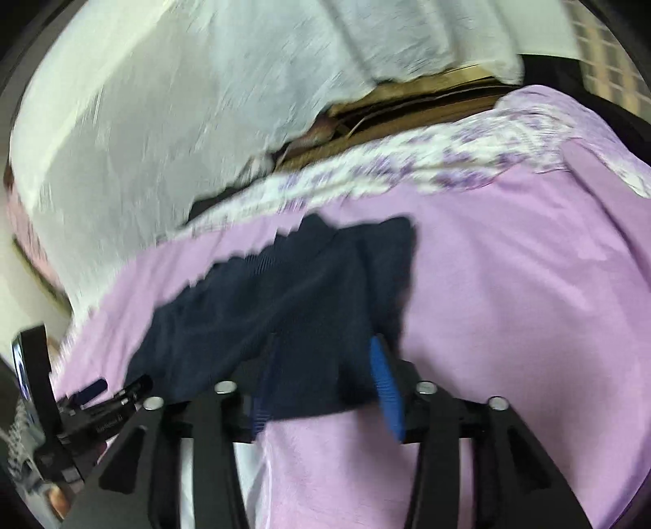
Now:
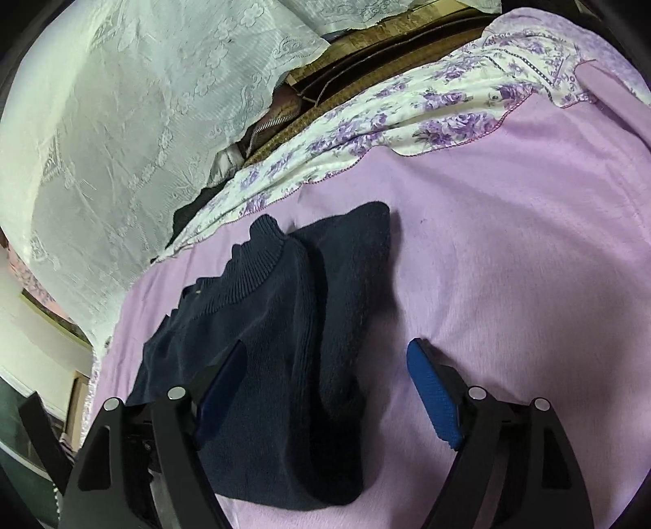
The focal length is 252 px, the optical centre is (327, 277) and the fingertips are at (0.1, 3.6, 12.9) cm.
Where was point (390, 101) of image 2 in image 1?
[419, 149]
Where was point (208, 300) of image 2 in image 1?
[245, 273]
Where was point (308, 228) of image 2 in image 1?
[349, 230]
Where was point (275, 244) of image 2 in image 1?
[321, 237]
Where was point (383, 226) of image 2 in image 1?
[408, 238]
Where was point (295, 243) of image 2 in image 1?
[341, 237]
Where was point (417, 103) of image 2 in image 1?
[438, 156]
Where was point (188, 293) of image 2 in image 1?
[218, 267]
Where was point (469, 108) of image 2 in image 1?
[474, 166]
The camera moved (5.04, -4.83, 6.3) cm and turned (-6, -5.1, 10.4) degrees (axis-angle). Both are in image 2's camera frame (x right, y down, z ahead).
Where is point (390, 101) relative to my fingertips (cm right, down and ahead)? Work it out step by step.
In image 1: (419, 149)
Lens distortion: noticeable, but triangulation still works here
Corrected for the turn = (419, 149) rotated by (6, 5.1, -10.4) degrees = (422, 90)
Shift in x = 422 - 390 = 32 px
Pixels from centre = 422 - 327 = 95 px
Depth = (focal length × move right - pixels from centre × move ahead) / shift = (252 × 5.04 - 95 × 6.3) / 32 = (1270.08 - 598.5) / 32 = 671.58 / 32 = 21.0 cm
Right of the camera ≈ 6.6 cm
Down from the camera ≈ -18.3 cm
From the fingertips = (right, down, depth) - fingertips = (6.6, -18.3, 21.0) - (0.1, 3.6, 12.9) = (6.5, -21.9, 8.1) cm
Between the fingers? no
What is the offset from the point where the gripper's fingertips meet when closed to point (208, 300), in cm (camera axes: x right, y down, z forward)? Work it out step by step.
In image 1: (245, 273)
Lens distortion: too large to triangulate
Estimated depth ≈ 20.7 cm
Right of the camera ≈ -10.7 cm
Down from the camera ≈ 2.1 cm
From the fingertips = (right, down, depth) - fingertips = (-10.7, 2.1, 20.7) - (0.1, 3.6, 12.9) = (-10.8, -1.5, 7.8) cm
Between the fingers? no
